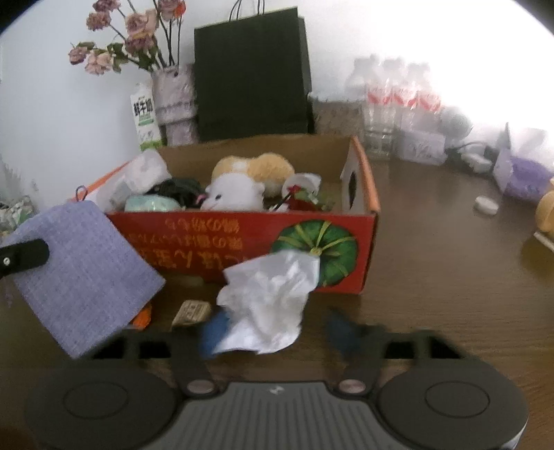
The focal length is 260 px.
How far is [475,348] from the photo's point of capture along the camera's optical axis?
0.447 feet

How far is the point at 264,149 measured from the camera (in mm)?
358

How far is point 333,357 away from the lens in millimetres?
153

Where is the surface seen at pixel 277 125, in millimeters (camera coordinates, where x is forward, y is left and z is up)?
(508, 1, 265)

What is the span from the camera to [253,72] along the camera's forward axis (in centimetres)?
44.8

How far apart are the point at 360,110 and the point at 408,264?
1.269 feet

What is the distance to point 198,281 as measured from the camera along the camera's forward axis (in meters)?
0.217

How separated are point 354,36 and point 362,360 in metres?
0.662

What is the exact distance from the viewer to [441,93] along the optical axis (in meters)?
0.422

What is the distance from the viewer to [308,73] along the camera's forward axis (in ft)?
1.499

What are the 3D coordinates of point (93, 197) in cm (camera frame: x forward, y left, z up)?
(26.8, 24.0, 6.8)

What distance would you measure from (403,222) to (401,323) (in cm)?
14.7

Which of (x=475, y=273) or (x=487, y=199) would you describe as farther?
(x=487, y=199)

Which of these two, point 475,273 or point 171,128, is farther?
point 171,128

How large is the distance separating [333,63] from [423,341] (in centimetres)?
63.6

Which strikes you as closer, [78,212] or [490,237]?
[78,212]

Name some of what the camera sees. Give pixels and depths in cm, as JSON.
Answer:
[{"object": "brown wooden table", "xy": [450, 277], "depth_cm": 19.6}]

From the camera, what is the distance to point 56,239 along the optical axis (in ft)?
0.491
